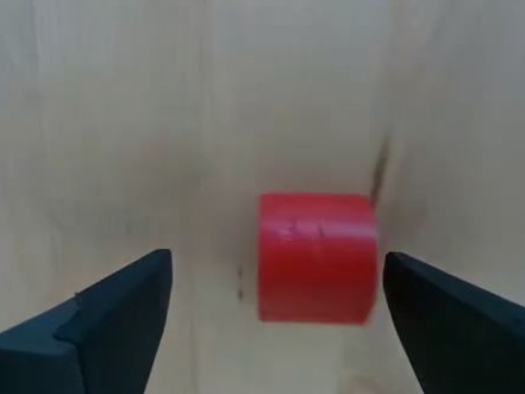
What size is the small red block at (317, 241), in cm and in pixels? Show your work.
True size ≈ 3.6 cm
Edges: (317, 194), (317, 321)
Size in pixels = 321 − 194 = 127 px
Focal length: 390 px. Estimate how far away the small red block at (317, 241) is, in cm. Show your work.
Depth = focal length × true size / size in pixels = 390 × 3.6 / 127 = 11.1 cm
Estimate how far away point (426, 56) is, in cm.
12.0
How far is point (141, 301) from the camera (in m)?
0.08
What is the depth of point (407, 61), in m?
0.12
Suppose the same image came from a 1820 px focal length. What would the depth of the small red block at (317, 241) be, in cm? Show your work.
Depth = focal length × true size / size in pixels = 1820 × 3.6 / 127 = 51.6 cm
